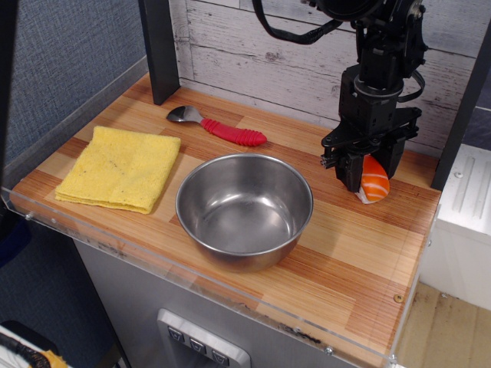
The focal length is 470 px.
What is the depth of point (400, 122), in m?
0.42
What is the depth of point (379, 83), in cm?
37.8
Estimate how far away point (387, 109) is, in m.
0.40
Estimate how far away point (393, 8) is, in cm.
31.5
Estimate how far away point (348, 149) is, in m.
0.42
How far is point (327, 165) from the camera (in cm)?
42.1
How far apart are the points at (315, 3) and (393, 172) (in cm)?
20.8
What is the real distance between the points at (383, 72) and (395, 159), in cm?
10.3
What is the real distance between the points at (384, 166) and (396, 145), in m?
0.04
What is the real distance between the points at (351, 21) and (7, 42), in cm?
21.5
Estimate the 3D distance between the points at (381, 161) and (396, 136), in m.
0.04
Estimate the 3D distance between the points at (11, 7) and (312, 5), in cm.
22.9
